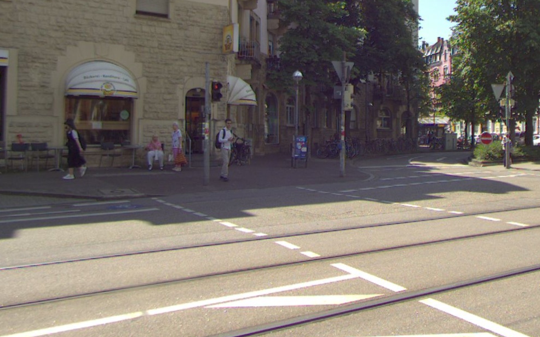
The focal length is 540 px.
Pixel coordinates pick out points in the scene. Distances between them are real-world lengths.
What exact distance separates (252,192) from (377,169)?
25.7 ft

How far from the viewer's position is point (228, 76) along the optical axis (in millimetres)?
21633

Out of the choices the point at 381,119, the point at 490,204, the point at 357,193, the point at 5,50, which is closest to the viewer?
the point at 490,204

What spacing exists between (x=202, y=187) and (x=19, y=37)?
7.89 metres

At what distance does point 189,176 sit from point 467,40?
22295 mm

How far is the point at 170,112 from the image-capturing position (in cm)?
1990

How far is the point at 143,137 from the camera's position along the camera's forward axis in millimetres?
19463

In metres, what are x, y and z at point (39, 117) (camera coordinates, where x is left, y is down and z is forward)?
(7.20, -1.60, 17.83)

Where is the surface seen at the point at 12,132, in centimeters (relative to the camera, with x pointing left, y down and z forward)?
(783, -111, 1748)

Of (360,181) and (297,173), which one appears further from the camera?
(297,173)

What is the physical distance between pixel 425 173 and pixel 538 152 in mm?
13987

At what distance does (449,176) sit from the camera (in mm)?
17003

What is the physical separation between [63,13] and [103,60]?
1896mm

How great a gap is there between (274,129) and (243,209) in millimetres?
24639

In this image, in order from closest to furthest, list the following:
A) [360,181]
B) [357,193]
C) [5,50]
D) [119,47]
[357,193] → [360,181] → [5,50] → [119,47]

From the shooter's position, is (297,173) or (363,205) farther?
(297,173)

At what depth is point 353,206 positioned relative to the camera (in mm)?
10475

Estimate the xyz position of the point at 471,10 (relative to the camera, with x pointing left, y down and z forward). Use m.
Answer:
(-11.08, -8.32, 28.05)

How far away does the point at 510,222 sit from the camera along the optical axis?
27.4 ft

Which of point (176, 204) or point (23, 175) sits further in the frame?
point (23, 175)

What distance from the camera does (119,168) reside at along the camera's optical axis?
56.8 feet

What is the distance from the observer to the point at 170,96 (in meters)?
19.9

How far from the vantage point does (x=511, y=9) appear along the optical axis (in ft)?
93.6
